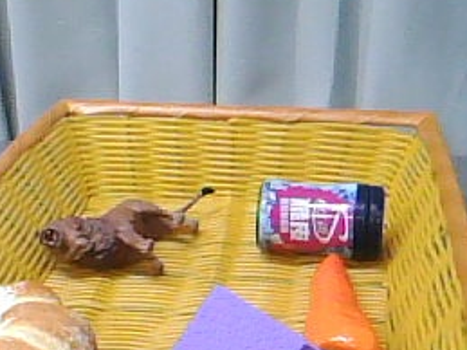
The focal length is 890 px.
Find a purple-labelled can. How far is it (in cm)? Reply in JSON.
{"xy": [305, 217], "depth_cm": 55.4}
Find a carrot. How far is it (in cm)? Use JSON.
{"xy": [336, 325], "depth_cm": 43.7}
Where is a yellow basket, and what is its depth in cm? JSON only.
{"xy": [92, 154], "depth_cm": 66.9}
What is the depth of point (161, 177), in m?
0.670
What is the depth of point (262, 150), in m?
0.655
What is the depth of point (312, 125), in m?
0.644
